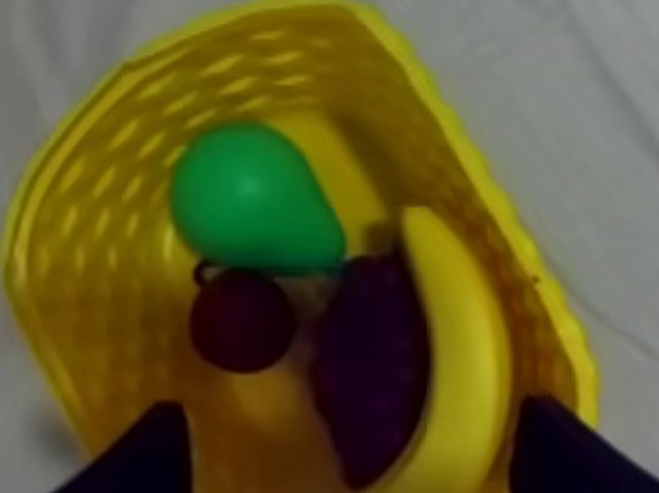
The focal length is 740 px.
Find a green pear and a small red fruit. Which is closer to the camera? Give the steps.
Green pear: pixel (252, 200), depth ≈ 30.9 cm
Small red fruit: pixel (242, 318), depth ≈ 34.0 cm
Depths: 30.9 < 34.0
Closer: green pear
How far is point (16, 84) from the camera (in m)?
0.428
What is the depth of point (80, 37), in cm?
41.9
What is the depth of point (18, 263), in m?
0.288
